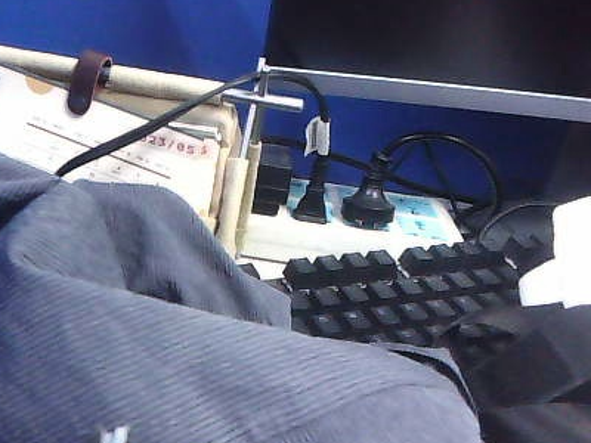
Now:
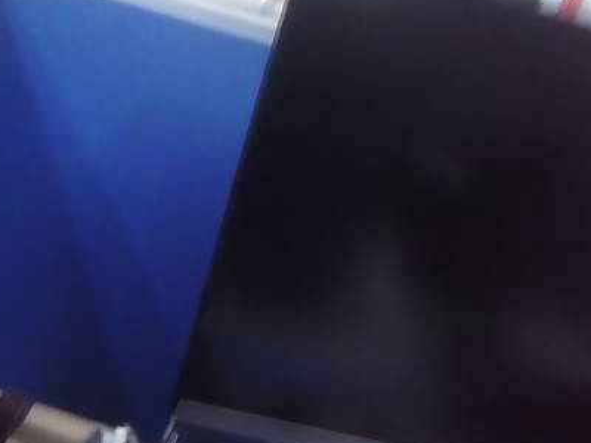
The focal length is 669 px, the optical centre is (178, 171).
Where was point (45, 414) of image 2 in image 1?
[129, 66]
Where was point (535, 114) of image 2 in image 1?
out of view
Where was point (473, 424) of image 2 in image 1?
out of view
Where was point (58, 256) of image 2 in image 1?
out of view
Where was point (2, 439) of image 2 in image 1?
[89, 96]
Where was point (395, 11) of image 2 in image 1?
out of view
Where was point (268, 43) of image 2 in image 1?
out of view
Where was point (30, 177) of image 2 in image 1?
out of view
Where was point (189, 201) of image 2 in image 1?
out of view
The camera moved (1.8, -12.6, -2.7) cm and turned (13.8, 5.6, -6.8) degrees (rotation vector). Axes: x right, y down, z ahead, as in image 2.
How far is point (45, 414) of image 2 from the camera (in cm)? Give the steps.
In image 1: (129, 66)
Lens distortion: small
Corrected for the turn = (129, 66) rotated by (-13.8, -5.6, 6.8) degrees = (66, 219)
Disparity in y = 219 - 414 = -195 px
Pixels from centre = 219 - 171 = 48 px
Depth = (focal length * move down - pixels from centre * move ahead) / disparity = (669 * (-12.6) - 48 * (-2.7)) / (-195) = (-8429.4 - (-129.6)) / (-195) = -8299.8 / (-195) = 42.6 cm
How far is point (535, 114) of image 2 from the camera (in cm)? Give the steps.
In image 1: out of view, so can't triangulate
Estimated depth ~ 46.3 cm
